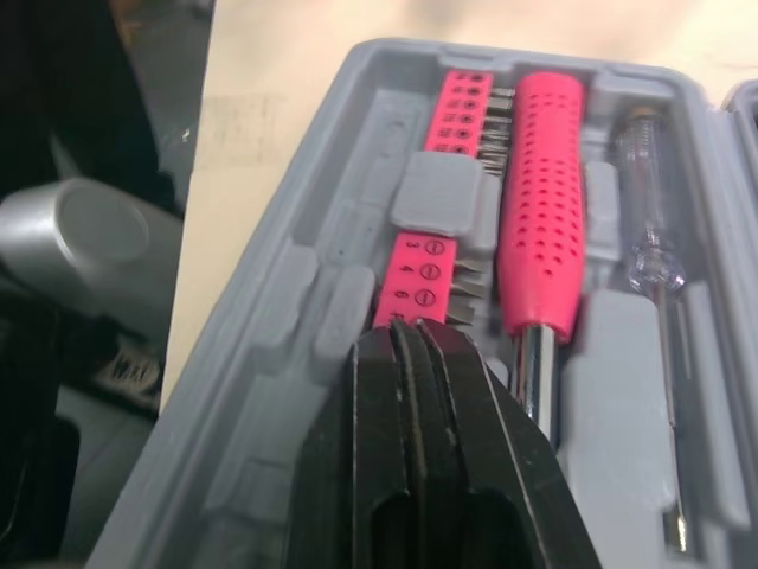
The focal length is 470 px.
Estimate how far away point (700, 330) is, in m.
0.110
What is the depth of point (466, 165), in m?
0.139
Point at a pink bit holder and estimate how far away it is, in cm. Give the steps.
Position in the image: (418, 279)
Opposite edges: (385, 277), (450, 287)
Size in the image = √((450 - 385)² + (287 - 277)²) = 66 px
Actual size ≈ 1.7 cm
Distance = focal length × actual size / size in the image = 470 × 1.7 / 66 = 12.1 cm
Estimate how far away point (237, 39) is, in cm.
23.3
